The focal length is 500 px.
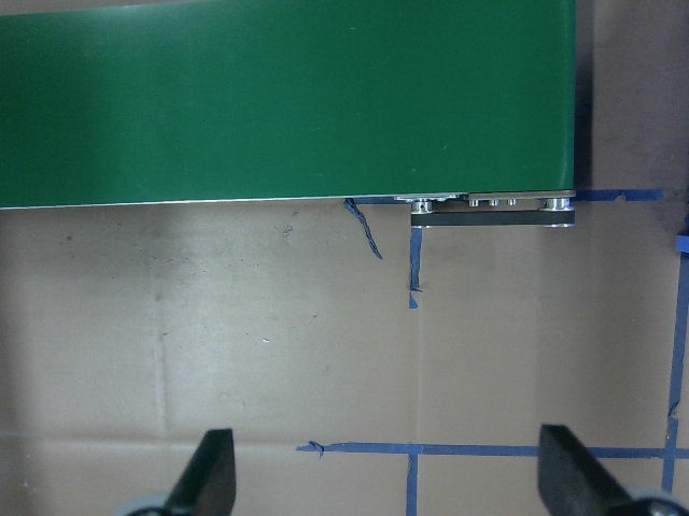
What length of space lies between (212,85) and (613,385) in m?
0.434

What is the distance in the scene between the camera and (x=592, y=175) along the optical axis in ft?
1.423

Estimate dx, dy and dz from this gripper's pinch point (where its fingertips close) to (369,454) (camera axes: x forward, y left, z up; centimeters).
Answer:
(32.5, -1.1, -13.1)

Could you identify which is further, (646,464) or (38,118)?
(646,464)

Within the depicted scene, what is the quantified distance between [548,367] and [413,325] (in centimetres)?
13.0

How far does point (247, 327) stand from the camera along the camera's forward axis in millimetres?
475

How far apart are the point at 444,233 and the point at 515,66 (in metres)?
0.150

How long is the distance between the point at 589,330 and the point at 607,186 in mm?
130

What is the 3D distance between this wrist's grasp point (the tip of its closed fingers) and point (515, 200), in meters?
0.264

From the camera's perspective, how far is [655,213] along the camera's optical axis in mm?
435

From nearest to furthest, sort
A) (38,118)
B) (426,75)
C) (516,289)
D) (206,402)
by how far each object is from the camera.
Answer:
(426,75) < (38,118) < (516,289) < (206,402)

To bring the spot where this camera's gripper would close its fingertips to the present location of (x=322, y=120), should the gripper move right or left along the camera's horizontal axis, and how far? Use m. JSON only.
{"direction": "left", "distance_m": 0.030}

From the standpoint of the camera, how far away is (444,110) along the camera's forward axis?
0.370 meters

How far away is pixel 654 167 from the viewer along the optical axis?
42.9 centimetres

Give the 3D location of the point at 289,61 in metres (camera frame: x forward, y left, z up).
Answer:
(0.374, 0.042, 0.149)

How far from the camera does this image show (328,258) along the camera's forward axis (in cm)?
46.0

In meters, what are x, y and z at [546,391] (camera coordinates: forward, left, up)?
(0.464, -0.186, -0.123)

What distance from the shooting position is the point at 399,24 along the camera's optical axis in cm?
36.5

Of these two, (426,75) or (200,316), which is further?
(200,316)

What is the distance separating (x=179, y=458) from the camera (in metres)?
0.500

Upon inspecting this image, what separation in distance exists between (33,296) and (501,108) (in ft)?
1.503

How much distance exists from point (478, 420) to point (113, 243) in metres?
0.384

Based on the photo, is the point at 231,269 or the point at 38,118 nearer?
the point at 38,118

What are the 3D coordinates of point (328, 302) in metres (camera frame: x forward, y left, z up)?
(0.466, 0.016, -0.040)

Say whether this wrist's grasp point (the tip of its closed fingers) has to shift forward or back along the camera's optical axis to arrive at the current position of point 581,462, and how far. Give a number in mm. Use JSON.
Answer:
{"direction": "back", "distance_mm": 39}

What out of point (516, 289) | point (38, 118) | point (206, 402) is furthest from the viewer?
point (206, 402)

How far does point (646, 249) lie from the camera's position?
439mm
